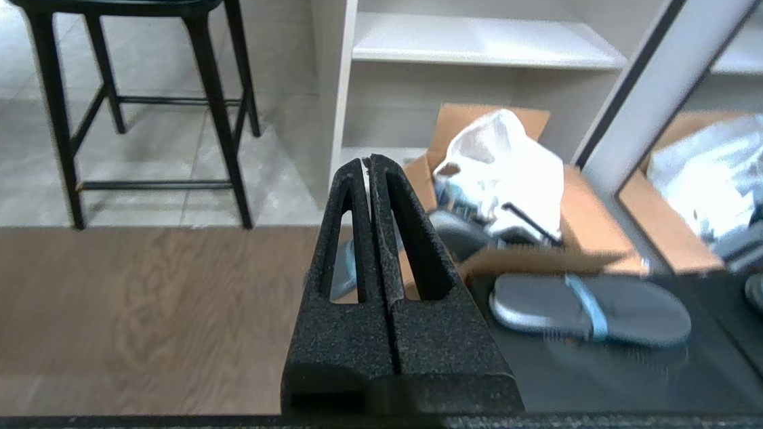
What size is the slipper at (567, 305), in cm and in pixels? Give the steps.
True size ≈ 28.0 cm
Endpoints: (489, 298), (689, 316)
Size in pixels = √((689 - 489)² + (316 - 298)²) = 201 px
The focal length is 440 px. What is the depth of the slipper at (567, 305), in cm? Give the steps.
Depth = focal length × true size / size in pixels = 440 × 28.0 / 201 = 61.3 cm
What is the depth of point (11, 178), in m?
1.114
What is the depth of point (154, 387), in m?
0.777
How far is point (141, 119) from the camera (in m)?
1.329
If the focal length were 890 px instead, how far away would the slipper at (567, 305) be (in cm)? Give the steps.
Depth = focal length × true size / size in pixels = 890 × 28.0 / 201 = 124.0 cm
